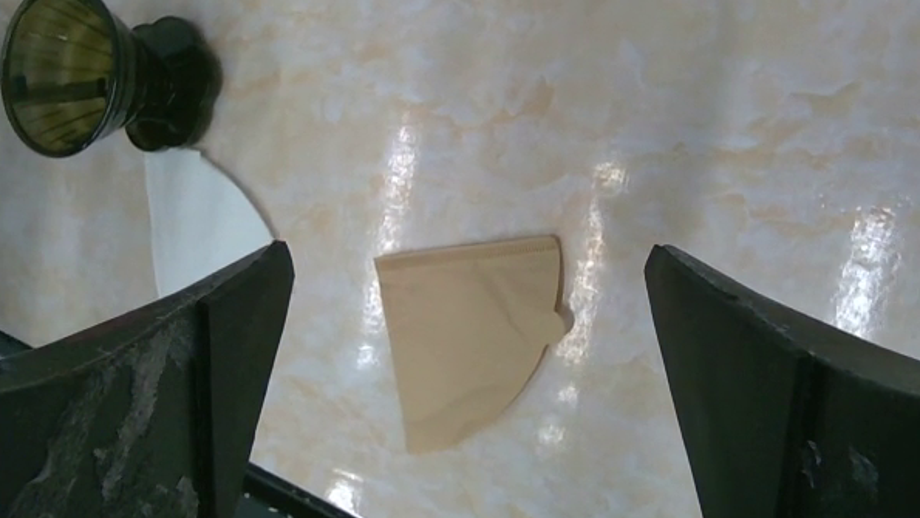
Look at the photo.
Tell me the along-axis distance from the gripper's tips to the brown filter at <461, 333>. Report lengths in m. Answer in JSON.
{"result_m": 0.073}
